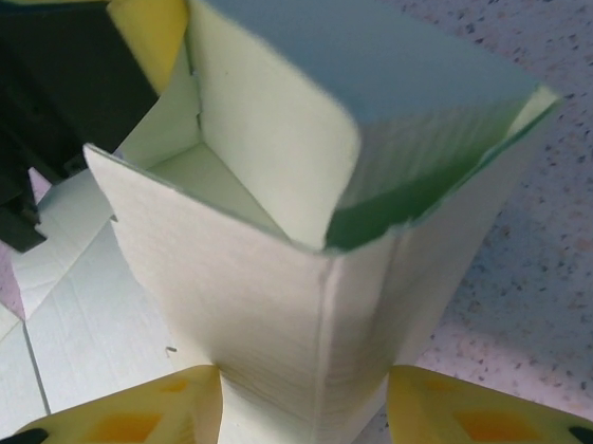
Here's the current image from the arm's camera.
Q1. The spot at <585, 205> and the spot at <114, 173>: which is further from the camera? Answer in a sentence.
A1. I'd go with the spot at <585, 205>.

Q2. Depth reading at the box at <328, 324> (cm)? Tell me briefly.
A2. Depth: 6.7 cm.

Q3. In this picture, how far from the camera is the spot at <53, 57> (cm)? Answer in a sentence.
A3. I'd estimate 12.9 cm.

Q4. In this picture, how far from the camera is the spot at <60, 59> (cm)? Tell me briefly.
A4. 13.0 cm, roughly.

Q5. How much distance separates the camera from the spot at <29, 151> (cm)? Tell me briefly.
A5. Approximately 14.7 cm.

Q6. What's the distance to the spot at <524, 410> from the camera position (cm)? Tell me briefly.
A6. Roughly 6.7 cm.

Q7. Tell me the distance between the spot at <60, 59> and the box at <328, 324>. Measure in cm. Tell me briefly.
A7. Roughly 12.2 cm.

